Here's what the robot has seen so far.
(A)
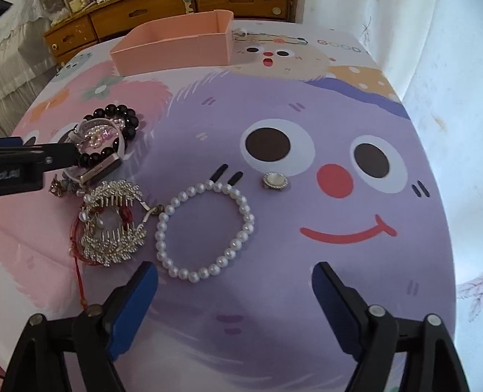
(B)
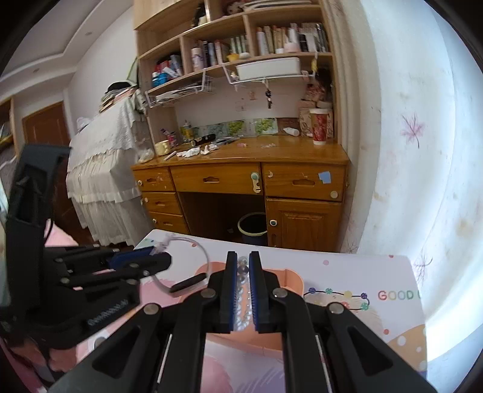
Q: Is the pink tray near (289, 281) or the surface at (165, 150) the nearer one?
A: pink tray near (289, 281)
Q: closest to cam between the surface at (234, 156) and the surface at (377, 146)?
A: surface at (377, 146)
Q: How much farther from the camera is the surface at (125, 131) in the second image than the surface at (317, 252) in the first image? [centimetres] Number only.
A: 86.3
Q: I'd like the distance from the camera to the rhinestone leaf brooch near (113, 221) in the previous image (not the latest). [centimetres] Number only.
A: 16.4
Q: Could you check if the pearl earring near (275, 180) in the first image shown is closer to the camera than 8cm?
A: no
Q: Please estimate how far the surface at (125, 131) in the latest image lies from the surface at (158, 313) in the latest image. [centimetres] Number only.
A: 135.9
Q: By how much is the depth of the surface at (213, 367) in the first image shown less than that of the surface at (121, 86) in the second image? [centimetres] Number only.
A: 91.7
